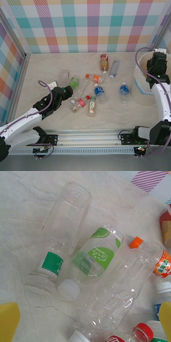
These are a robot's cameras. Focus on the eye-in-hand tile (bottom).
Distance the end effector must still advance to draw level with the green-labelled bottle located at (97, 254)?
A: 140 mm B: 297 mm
A
